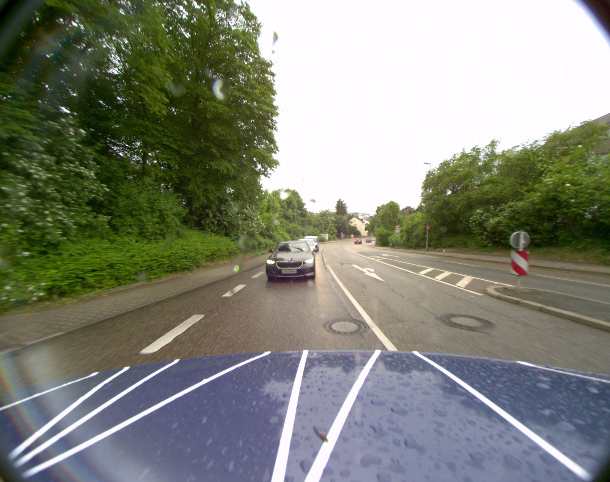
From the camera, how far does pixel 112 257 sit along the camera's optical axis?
665 cm

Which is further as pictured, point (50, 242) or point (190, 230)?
point (190, 230)

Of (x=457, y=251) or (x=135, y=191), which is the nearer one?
(x=135, y=191)

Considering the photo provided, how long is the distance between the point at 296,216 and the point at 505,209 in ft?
141

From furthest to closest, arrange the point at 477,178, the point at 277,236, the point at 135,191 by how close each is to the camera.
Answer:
the point at 277,236
the point at 477,178
the point at 135,191

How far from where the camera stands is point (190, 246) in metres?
9.26

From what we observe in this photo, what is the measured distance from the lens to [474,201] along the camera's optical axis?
706 inches

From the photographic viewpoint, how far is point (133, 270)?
268 inches

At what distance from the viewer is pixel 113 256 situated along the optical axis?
676cm

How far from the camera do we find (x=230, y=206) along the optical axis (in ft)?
50.8

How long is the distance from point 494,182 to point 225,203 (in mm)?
20913

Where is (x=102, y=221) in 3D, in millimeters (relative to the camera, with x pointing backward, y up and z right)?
(-6636, 691, -6324)

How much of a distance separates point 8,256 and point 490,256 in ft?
79.5

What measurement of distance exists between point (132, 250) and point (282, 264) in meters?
5.00

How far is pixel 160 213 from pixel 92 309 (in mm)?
4579

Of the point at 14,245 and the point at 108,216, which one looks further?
the point at 108,216

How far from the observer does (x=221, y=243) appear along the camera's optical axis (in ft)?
42.0

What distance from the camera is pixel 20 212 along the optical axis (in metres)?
4.34

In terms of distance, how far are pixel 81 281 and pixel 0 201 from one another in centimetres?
221

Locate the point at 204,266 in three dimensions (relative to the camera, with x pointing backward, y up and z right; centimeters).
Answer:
(-1025, -111, -487)

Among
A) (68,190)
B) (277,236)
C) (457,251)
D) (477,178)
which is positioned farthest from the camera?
(277,236)

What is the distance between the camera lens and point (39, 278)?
4.89 metres

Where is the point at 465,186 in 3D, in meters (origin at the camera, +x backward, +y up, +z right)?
(-18.20, 4.79, 13.51)
